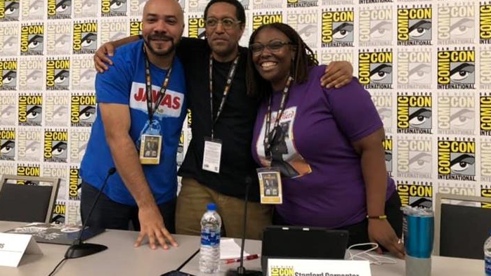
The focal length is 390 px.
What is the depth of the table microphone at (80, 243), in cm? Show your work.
Edges: (115, 168), (67, 259)
Actual size across the line of sight: about 37.6 cm
Size in the image = sqrt((115 - 67)^2 + (259 - 168)^2) = 103 px
Distance = focal length * actual size / size in the image = 390 * 37.6 / 103 = 142.4 cm
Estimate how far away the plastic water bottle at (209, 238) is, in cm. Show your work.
Edges: (211, 202), (208, 273)
Actual size across the line of sight: about 23.0 cm
Size in the image = sqrt((211 - 208)^2 + (273 - 202)^2) = 71 px
Distance = focal length * actual size / size in the image = 390 * 23.0 / 71 = 126.3 cm
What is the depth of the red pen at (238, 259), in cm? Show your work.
Edges: (223, 261), (259, 256)
Actual size across the line of sight: about 13.1 cm
Size in the image = sqrt((259 - 223)^2 + (261 - 256)^2) = 36 px
Distance = focal length * actual size / size in the image = 390 * 13.1 / 36 = 141.9 cm
